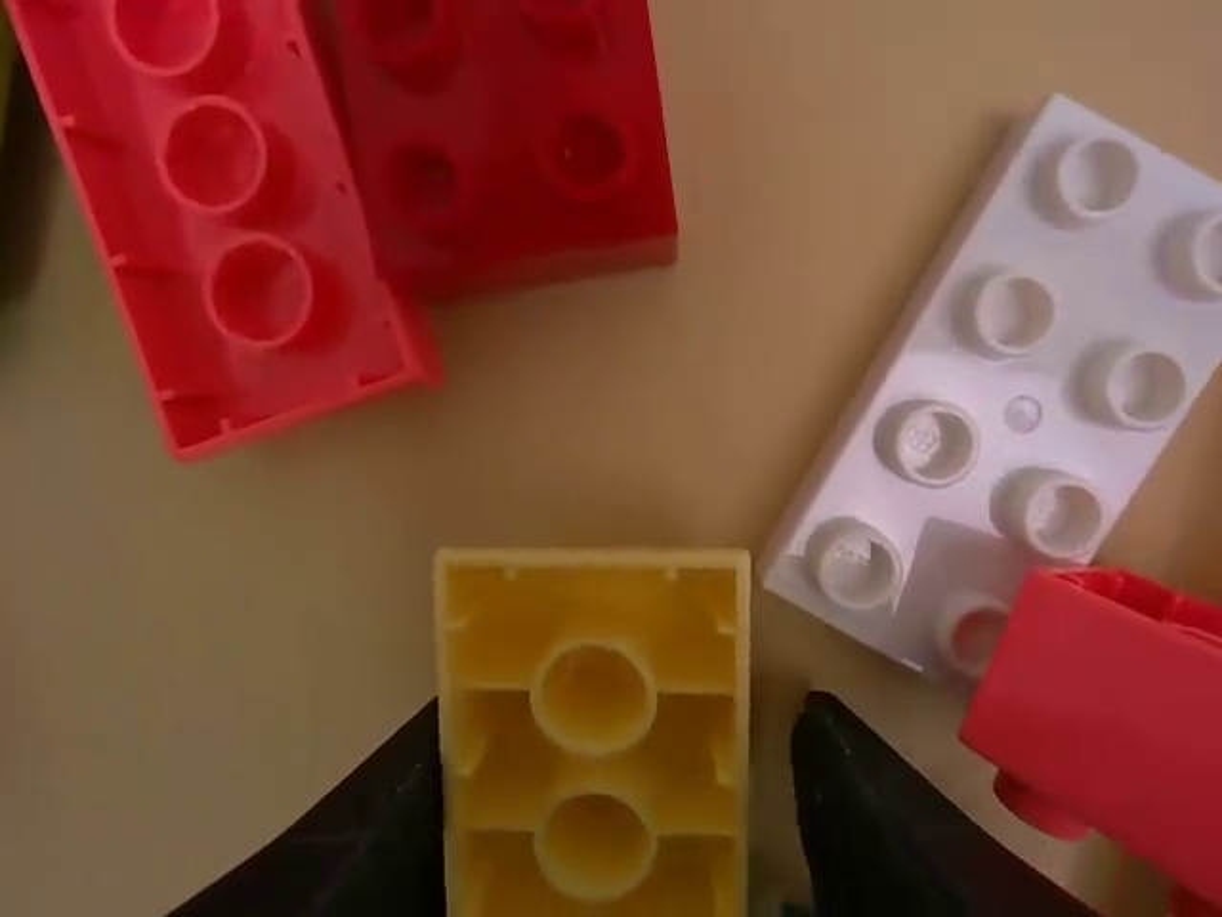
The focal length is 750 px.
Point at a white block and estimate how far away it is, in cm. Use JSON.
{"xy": [1032, 383], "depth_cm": 8.6}
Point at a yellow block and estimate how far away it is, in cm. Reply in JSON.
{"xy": [594, 738], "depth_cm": 7.4}
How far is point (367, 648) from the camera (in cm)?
10.3
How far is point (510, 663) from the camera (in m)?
0.077
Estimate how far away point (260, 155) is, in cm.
8.5
